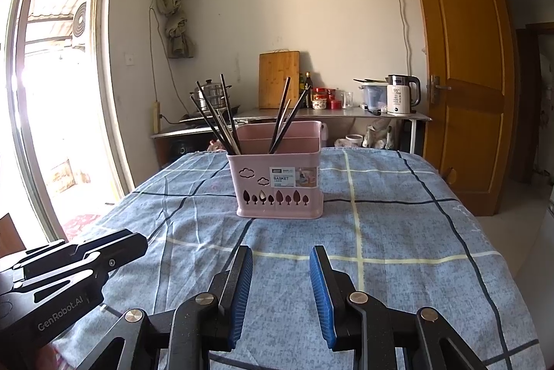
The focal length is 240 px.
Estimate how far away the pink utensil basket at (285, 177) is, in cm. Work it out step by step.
Real size ≈ 13.9 cm
Edges: (231, 172), (318, 169)
Size in the image = √((318 - 231)² + (172 - 169)²) = 87 px
Distance from the camera = focal length × real size / size in the image = 240 × 13.9 / 87 = 38.3 cm
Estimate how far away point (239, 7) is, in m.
1.43
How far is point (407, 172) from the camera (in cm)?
51.2
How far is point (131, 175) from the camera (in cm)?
140.1
